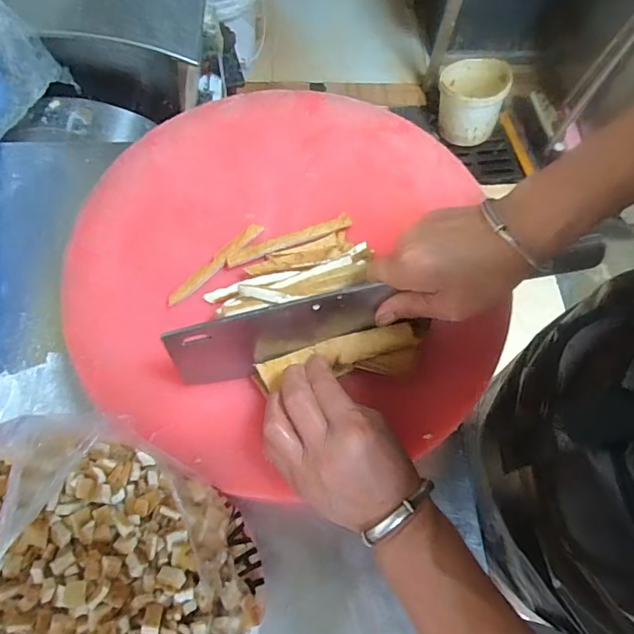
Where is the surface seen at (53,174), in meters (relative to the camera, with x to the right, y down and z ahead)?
(-0.315, -0.170, 0.552)

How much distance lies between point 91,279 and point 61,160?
0.792ft

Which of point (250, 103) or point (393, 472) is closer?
point (393, 472)

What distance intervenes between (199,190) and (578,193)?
32.4 cm

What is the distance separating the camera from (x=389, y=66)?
6.615 ft

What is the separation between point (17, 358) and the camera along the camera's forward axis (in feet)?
1.51

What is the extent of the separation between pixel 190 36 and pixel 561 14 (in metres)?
1.51

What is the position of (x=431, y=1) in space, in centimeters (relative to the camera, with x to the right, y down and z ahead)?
(48.7, -134.1, 196.9)

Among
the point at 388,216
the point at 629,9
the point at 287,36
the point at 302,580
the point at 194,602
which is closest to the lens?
the point at 194,602

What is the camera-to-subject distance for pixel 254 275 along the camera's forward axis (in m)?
0.40

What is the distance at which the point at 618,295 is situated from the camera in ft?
1.10

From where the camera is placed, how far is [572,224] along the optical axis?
284 mm

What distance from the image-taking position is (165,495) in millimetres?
328

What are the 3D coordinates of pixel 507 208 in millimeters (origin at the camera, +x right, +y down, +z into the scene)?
(124, -71, 302)

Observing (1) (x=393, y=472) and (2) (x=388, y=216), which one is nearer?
(1) (x=393, y=472)

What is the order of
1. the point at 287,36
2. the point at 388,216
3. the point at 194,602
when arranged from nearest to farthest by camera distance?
the point at 194,602, the point at 388,216, the point at 287,36

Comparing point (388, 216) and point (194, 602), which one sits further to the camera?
point (388, 216)

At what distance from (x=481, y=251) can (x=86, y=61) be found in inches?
26.72

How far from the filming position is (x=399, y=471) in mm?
303

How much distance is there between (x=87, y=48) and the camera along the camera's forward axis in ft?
2.16

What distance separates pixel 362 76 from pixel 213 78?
1.11 m

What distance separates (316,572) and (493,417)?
0.33m

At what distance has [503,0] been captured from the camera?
1.54 metres
